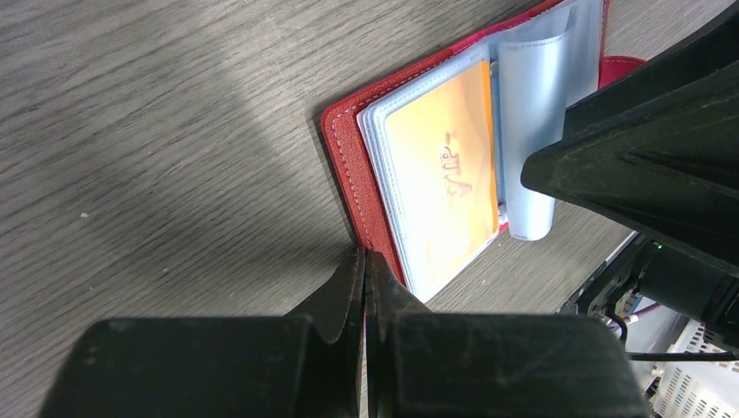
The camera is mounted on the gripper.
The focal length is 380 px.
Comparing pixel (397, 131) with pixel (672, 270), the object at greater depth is pixel (672, 270).
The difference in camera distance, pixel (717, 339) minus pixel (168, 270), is 193 millimeters.
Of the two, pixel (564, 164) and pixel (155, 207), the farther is pixel (564, 164).
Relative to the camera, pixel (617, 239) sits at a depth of 326 millimeters.
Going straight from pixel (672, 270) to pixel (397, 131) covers 342 millimeters.
